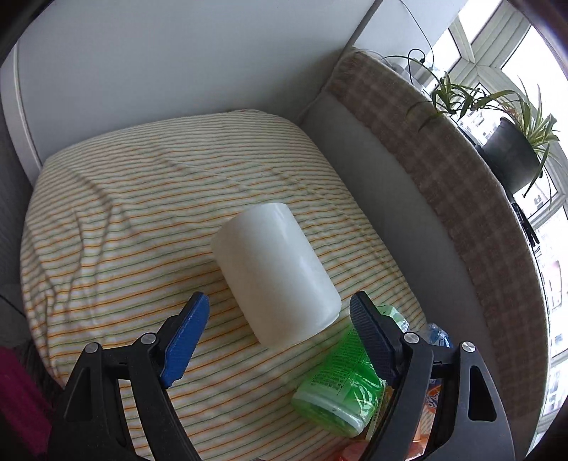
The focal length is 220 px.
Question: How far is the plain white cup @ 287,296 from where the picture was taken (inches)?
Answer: 5

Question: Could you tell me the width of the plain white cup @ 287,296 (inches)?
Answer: 3

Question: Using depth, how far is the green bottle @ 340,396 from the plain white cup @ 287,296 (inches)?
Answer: 3

